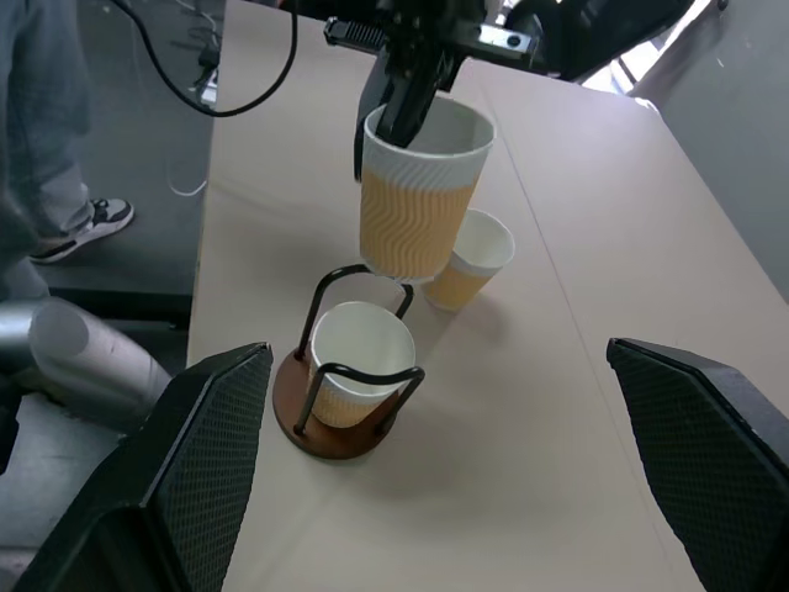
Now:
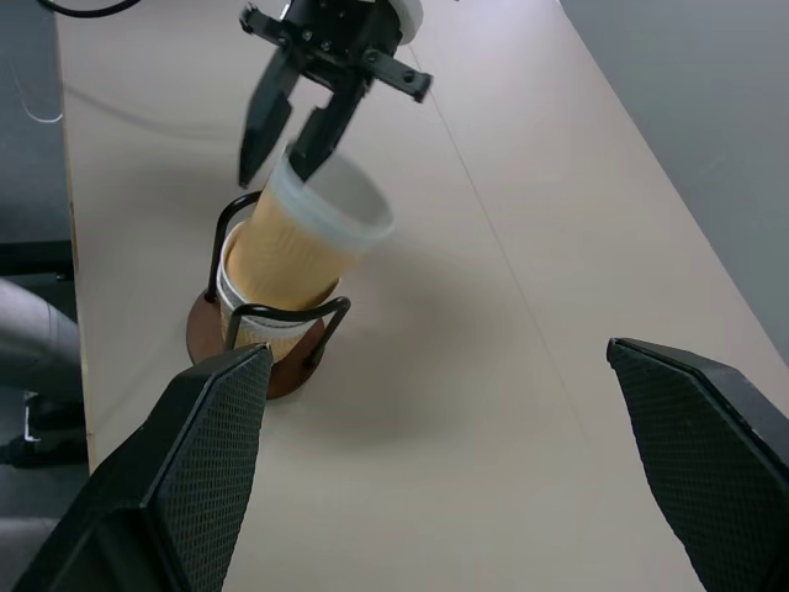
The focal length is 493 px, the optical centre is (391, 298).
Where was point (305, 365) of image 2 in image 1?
[375, 432]
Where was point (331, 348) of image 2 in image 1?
[402, 418]
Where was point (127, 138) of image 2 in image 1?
[252, 211]
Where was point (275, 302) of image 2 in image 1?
[355, 364]
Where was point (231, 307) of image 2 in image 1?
[318, 366]
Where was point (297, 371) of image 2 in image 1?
[367, 437]
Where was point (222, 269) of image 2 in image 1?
[313, 328]
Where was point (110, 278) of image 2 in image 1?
[217, 327]
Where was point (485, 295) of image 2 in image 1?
[564, 389]
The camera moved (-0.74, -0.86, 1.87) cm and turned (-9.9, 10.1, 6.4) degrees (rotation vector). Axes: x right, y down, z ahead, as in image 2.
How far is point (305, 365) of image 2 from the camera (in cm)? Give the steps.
In image 1: (375, 432)
Lens distortion: small
Without the rotation = (375, 432) rotated by (9.9, -10.1, -6.4) degrees = (299, 351)
Shift in y = 351 − 365 = -14 px
Pixels from centre = 351 − 298 = 53 px
Depth = (focal length × move down − pixels from centre × move ahead) / shift = (493 × (-0.86) − 53 × 1.87) / (-14) = (-423.98 − 99.11) / (-14) = -523.09 / (-14) = 37.4 cm
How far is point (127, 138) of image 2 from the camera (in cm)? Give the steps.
In image 1: (252, 211)
Lens distortion: small
Without the rotation = (252, 211) rotated by (9.9, -10.1, -6.4) degrees = (128, 133)
Shift in y = 133 − 138 = -5 px, too small to triangulate
Depth ≈ 39.9 cm
